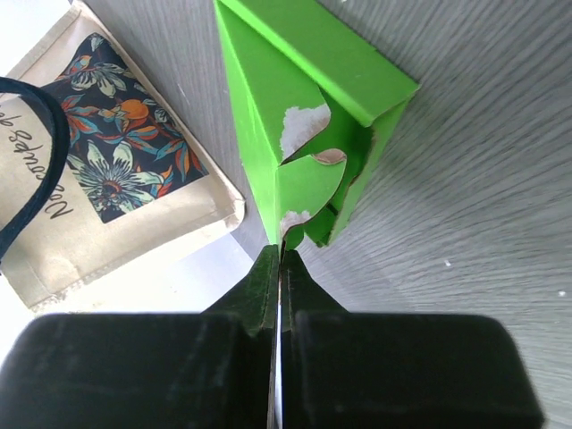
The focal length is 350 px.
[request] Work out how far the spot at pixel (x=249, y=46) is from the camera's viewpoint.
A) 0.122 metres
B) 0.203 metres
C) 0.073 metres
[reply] A) 0.122 metres
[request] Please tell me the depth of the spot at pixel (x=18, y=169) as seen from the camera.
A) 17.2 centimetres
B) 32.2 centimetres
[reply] B) 32.2 centimetres
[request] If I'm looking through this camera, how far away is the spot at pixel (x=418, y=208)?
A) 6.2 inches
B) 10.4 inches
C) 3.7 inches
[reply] A) 6.2 inches
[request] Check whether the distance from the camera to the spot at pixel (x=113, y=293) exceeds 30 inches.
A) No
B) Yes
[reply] A) No
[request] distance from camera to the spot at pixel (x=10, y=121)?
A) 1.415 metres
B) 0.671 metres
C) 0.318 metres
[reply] C) 0.318 metres
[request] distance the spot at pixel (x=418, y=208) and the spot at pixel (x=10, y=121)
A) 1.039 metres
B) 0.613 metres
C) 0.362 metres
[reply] C) 0.362 metres
